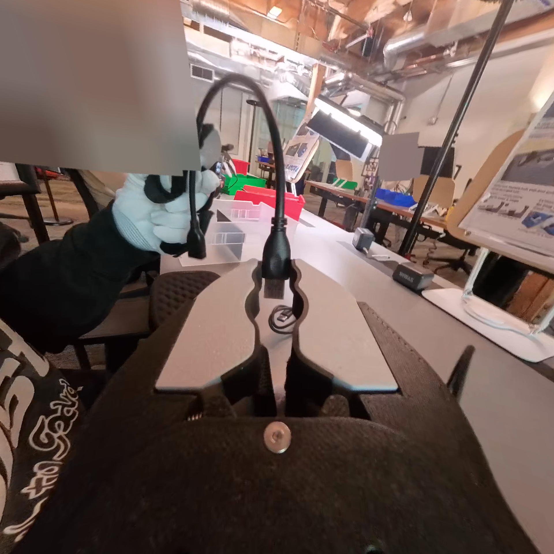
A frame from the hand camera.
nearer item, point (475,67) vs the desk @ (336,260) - the desk @ (336,260)
